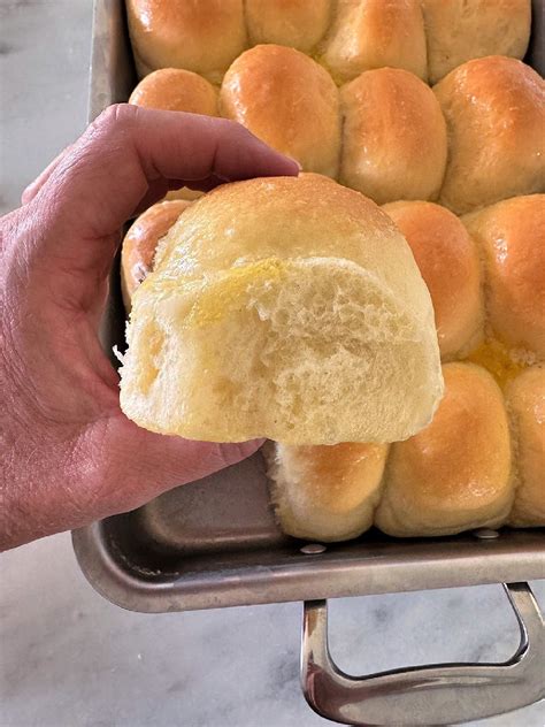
**I'm about to grab the bread near (282, 322). How wide is it? (in inches) No need to be exact.**
Somewhere near 3 in.

